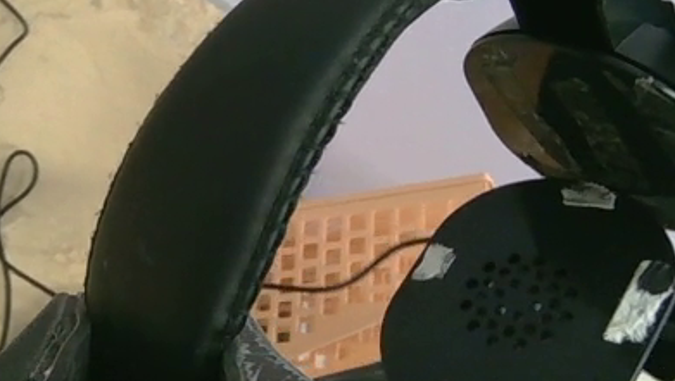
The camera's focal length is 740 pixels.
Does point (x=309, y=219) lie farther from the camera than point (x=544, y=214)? yes
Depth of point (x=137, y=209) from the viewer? 11.0 cm
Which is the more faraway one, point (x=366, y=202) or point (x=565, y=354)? point (x=366, y=202)
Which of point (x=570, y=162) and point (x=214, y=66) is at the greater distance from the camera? point (x=570, y=162)
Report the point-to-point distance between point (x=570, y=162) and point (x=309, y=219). 41.9 cm
